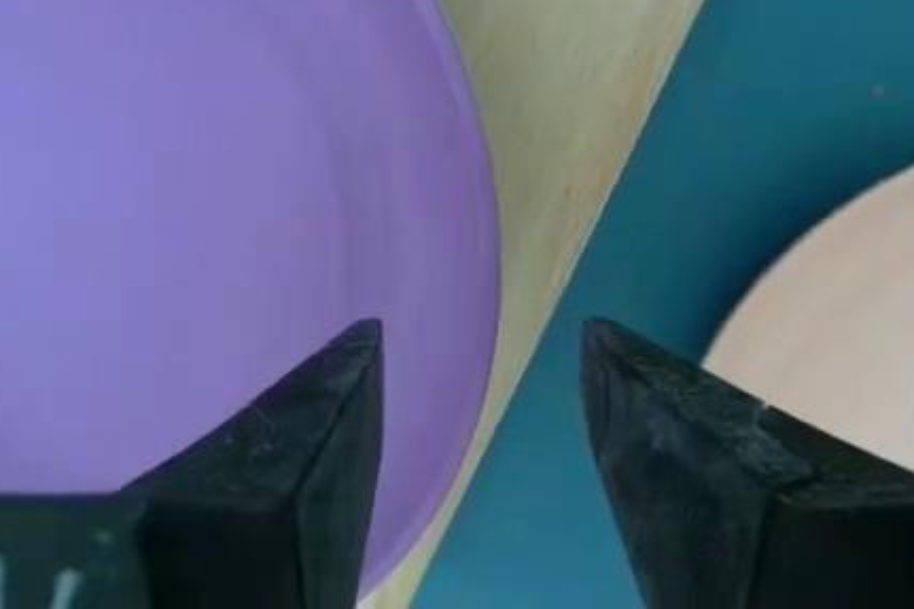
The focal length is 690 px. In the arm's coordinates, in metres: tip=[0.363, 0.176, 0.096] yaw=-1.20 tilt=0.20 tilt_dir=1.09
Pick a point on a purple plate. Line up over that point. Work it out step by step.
Purple plate: pixel (66, 164)
Spot straight below the gripper: (505, 271)
Gap right in the image ≈ -0.103 m
Gap up in the image ≈ 0.025 m
Image right, in the arm's axes = (cos(yaw), sin(yaw)) = (cos(-1.20), sin(-1.20)) = (0.362, -0.932)
Image up, in the arm's axes = (-sin(yaw), cos(yaw)) = (0.932, 0.362)
Move = gap right · image right + gap up · image up = -0.103 · (0.362, -0.932) + 0.025 · (0.932, 0.362) = (-0.014, 0.105) m
Target = tip + move = (0.363, 0.176) + (-0.014, 0.105) = (0.349, 0.281) m
Distance to move = √((-0.014)² + 0.105²) = 0.106 m
Lined up before moving (within 0.02 m)? 0.106 ≥ 0.02, so no
